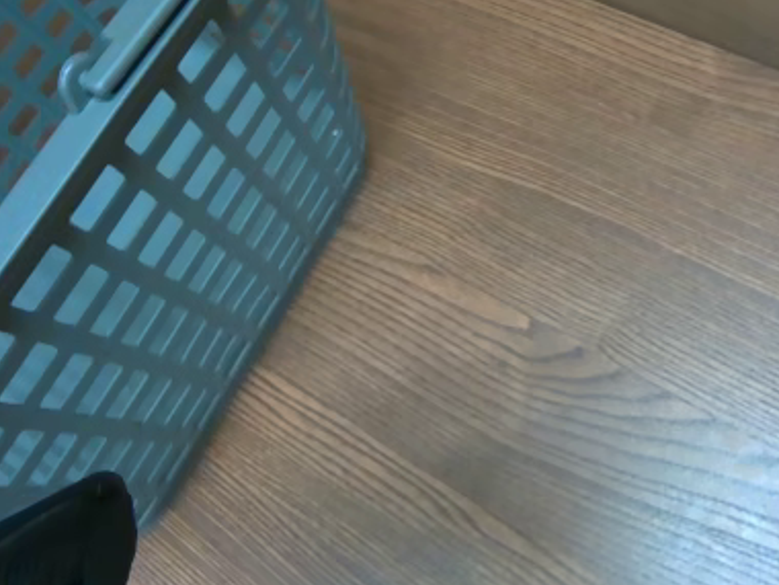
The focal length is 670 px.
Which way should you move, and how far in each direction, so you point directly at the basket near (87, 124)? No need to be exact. left by 13 centimeters, up by 2 centimeters
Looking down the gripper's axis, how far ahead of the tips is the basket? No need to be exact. 15 centimeters
